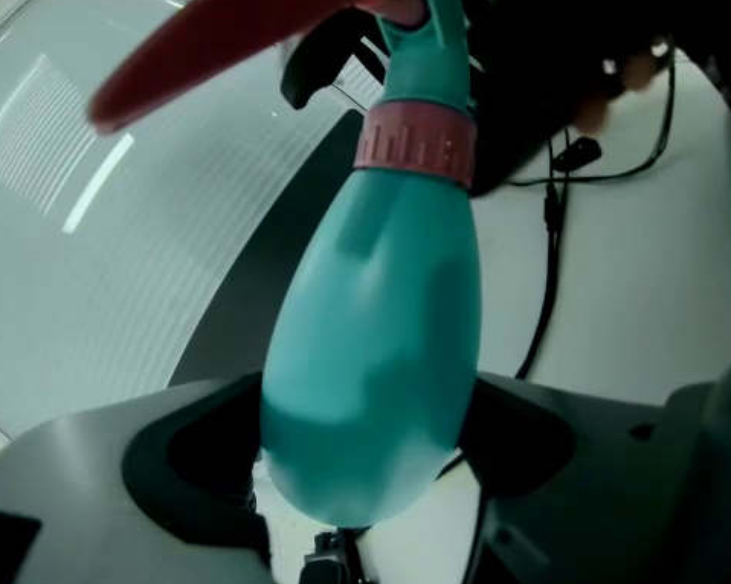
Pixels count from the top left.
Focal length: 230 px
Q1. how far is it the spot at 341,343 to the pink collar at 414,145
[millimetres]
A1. 66

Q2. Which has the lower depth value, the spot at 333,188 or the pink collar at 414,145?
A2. pink collar at 414,145

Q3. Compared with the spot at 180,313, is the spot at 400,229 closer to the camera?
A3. Yes.

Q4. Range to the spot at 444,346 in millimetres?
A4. 72

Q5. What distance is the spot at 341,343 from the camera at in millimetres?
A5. 70

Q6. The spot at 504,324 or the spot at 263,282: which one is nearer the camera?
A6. spot at 504,324

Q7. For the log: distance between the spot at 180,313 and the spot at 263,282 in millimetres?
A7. 187

